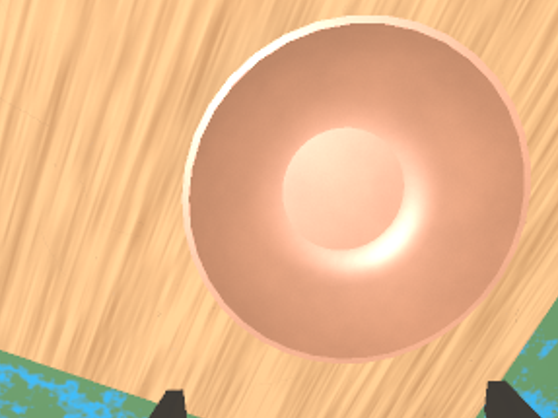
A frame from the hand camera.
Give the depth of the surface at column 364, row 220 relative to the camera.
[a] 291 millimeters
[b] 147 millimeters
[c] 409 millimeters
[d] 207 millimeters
[a]
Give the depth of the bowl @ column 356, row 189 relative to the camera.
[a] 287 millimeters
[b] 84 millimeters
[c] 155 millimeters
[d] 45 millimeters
[a]
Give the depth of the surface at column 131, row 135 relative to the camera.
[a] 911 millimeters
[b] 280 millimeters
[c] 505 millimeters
[b]
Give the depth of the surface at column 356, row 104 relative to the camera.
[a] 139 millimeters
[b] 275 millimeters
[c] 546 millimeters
[b]
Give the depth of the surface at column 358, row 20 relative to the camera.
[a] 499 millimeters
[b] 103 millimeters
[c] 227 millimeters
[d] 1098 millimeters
[c]
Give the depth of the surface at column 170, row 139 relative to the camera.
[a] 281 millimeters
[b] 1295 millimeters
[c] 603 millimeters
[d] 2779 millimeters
[a]
